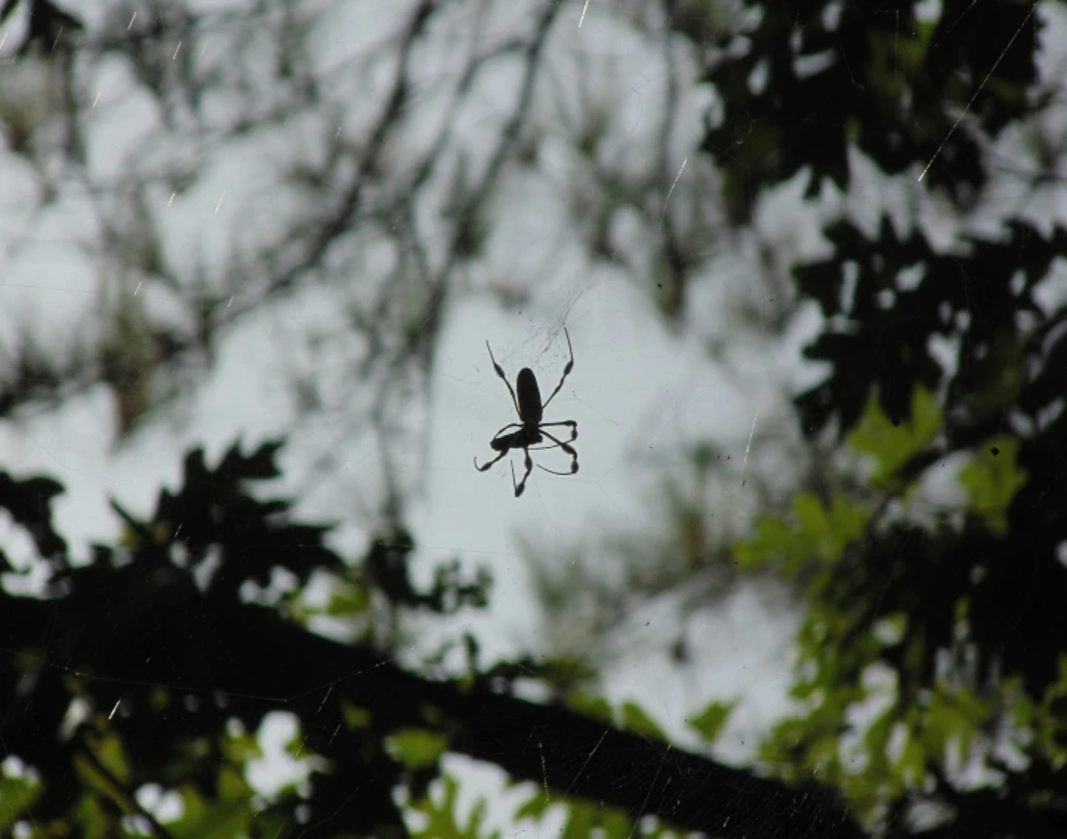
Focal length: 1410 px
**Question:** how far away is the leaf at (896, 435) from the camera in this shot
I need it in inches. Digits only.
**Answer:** 49.0

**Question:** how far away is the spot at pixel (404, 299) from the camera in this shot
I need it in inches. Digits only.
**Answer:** 46.1

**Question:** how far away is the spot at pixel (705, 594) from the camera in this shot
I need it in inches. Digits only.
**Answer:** 48.2

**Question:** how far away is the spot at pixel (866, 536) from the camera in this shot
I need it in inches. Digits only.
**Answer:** 49.0

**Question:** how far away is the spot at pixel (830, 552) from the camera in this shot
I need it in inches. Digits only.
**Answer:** 49.2

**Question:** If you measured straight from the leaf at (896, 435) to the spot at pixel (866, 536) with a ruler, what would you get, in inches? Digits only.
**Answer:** 3.7

